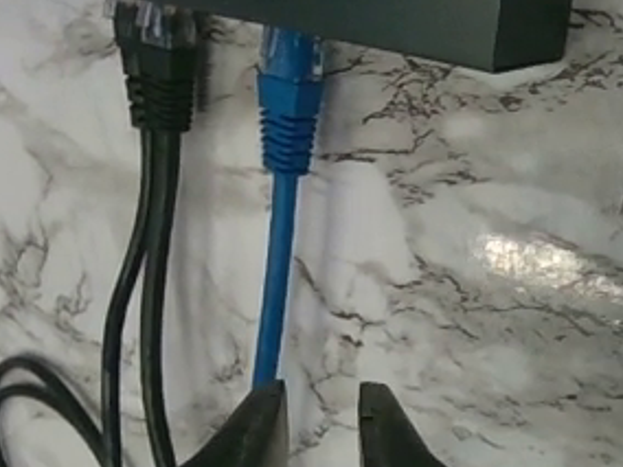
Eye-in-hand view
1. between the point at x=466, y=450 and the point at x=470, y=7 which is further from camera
the point at x=466, y=450
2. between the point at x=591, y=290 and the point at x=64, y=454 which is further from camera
the point at x=64, y=454
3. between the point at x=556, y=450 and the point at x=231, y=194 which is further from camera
the point at x=231, y=194
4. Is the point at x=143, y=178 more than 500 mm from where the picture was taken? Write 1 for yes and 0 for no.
0
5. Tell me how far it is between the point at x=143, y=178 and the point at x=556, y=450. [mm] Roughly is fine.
around 133 mm
